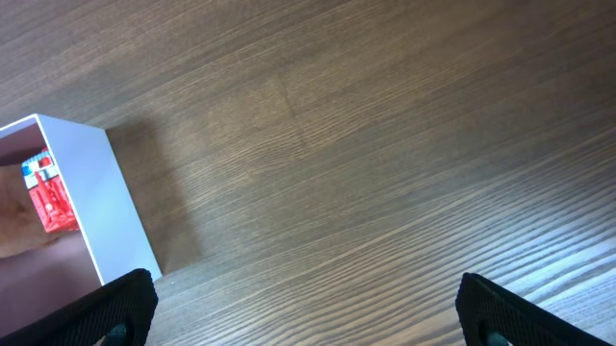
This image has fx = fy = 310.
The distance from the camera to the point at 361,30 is 36 cm.
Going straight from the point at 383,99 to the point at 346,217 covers 14 cm.
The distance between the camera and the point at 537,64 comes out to 35 cm.
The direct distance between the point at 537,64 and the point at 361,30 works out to 20 cm.
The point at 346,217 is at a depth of 36 cm.
